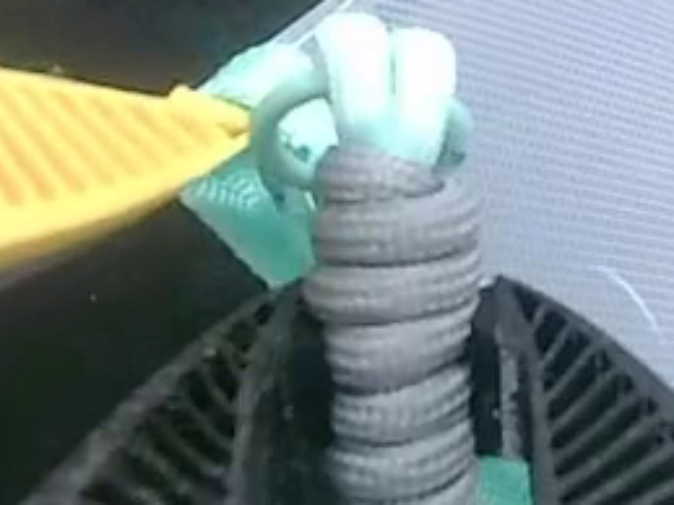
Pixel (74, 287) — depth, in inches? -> 8.6 inches.
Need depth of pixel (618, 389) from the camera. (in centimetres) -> 10.9 centimetres.
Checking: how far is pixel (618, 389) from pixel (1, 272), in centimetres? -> 5.9 centimetres.
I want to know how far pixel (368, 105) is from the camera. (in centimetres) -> 11.5 centimetres.
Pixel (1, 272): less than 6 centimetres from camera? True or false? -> False.
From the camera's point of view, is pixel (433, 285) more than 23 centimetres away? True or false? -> False.
